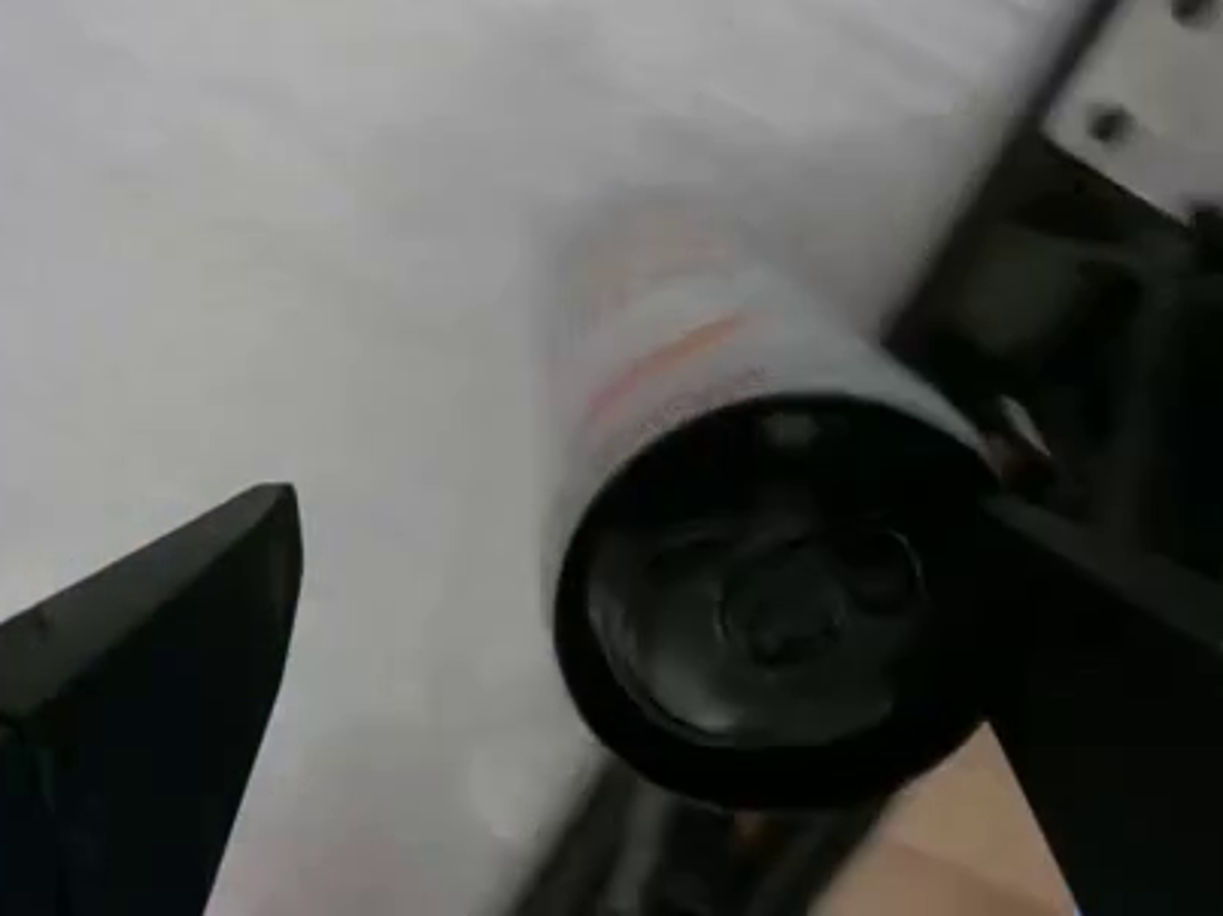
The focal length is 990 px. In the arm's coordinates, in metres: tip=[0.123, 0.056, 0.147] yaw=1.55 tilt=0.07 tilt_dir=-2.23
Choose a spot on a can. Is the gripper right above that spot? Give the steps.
Can: at (766, 553)
Going straight down, the gripper lands at: (631, 523)
Offset right in the picture ≈ 0.015 m
Offset up in the picture ≈ -0.002 m
Picture right, in the arm's axes = (cos(yaw), sin(yaw)) = (cos(1.55), sin(1.55)) = (0.021, 1.000)
Picture up, in the arm's axes = (-sin(yaw), cos(yaw)) = (-1.000, 0.021)
Move = offset right × picture right + offset up × picture up = 0.015 × (0.021, 1.000) + (-0.002) × (-1.000, 0.021) = (0.002, 0.015) m
New position = tip + move = (0.123, 0.056) + (0.002, 0.015) = (0.125, 0.071) m
Length of the move = √(0.002² + 0.015²) = 0.015 m
Lined up (within 0.02 m)? 0.015 < 0.02, so yes
